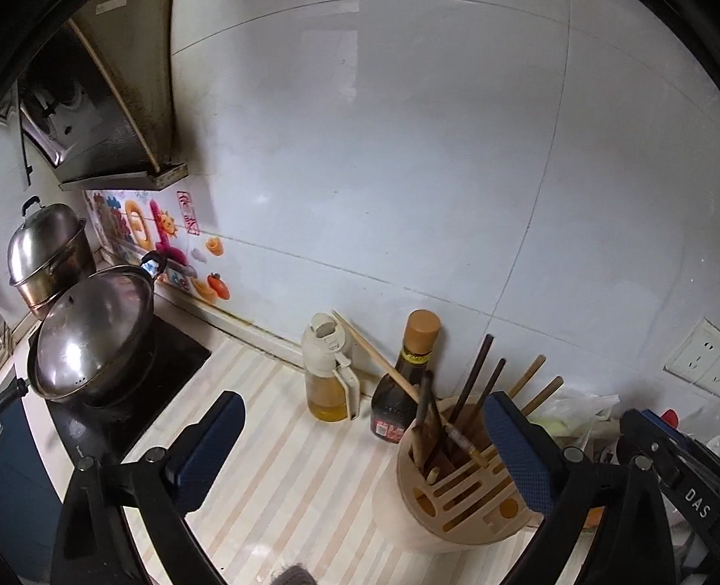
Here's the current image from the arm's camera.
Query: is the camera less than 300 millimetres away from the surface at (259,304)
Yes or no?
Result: no
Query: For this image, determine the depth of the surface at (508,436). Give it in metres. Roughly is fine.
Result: 0.08 metres
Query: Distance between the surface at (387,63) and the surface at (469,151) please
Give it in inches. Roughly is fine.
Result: 4 inches
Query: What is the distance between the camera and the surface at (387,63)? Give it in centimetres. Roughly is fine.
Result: 19 centimetres
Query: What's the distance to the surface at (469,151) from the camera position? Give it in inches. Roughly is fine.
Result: 8 inches
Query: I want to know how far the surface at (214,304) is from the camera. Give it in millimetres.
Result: 544 millimetres
